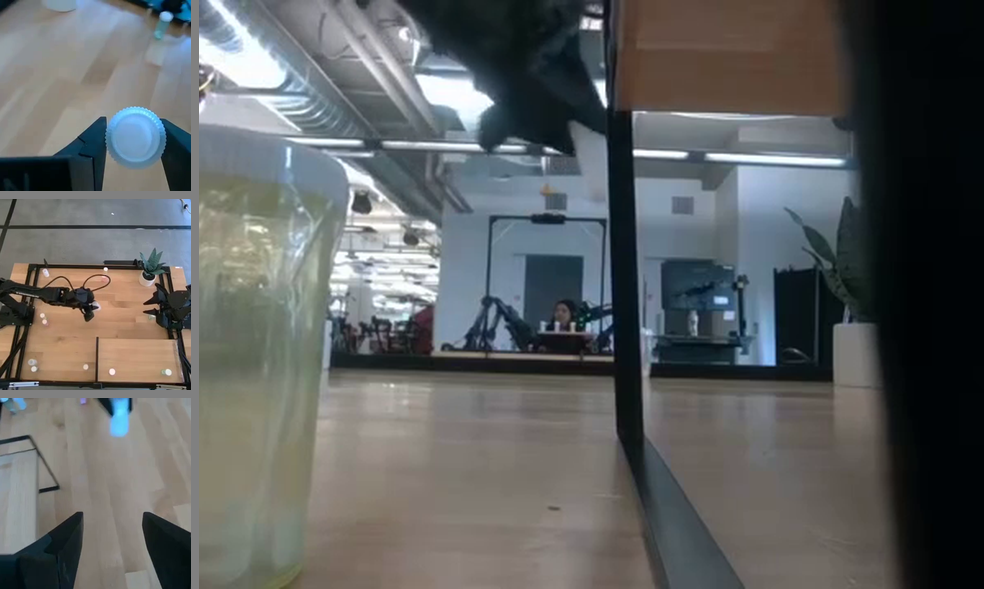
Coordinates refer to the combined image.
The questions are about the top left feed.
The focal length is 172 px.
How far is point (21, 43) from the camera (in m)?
0.357
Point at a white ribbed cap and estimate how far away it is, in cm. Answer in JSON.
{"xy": [135, 139], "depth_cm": 8.9}
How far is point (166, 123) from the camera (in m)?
0.096
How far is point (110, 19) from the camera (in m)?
0.437
